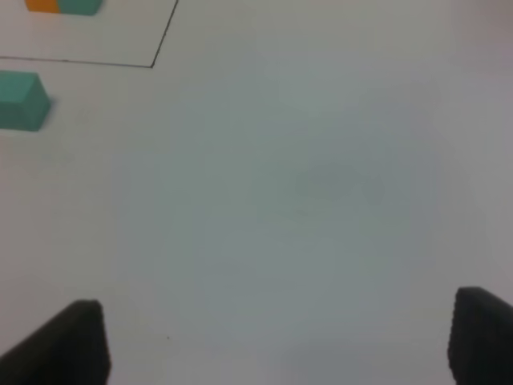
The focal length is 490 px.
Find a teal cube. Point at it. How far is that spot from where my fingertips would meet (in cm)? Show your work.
Where the fingertips would meet: at (268, 314), depth: about 12.0 cm
Teal cube: at (19, 99), depth: about 45.1 cm
Forward = object depth - fingertip depth = 45.1 - 12.0 = 33.1 cm
Right of the fingertips: about -22.0 cm
Down from the fingertips: about -11.5 cm
Distance = sqrt(forward^2 + right^2 + down^2) = sqrt(33.1^2 + (-22.0)^2 + (-11.5)^2) = 41.4 cm
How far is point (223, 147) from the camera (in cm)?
46.8
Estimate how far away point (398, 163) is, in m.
0.462
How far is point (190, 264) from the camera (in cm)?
39.1
